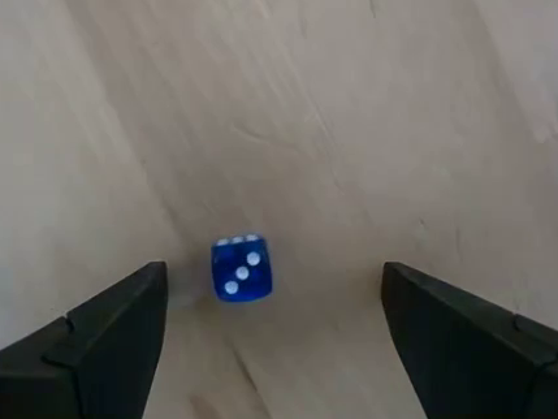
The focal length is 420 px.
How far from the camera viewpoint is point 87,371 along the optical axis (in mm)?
60

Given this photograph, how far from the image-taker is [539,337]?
7.2 centimetres

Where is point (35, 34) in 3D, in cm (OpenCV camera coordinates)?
(-5.9, -4.2, 9.7)

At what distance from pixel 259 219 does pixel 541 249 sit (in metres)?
0.071

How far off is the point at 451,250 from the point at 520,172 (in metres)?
0.026

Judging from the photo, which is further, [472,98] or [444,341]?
[472,98]

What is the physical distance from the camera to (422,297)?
91mm

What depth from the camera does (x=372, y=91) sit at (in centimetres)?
10.5

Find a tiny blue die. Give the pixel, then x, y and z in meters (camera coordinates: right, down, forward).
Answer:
[242,268], at (-0.009, 0.014, 0.097)

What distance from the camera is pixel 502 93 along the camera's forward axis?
4.26 inches

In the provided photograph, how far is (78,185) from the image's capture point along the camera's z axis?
3.94 inches

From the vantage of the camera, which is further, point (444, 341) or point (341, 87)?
point (341, 87)

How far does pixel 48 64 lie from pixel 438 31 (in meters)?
0.095

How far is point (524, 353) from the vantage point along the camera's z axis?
2.62 inches

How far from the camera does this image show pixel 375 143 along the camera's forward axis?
0.106 metres

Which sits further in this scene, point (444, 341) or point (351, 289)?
point (351, 289)

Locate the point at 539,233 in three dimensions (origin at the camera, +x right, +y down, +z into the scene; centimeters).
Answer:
(6.5, 0.6, 11.1)

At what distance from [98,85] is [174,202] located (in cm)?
3.4
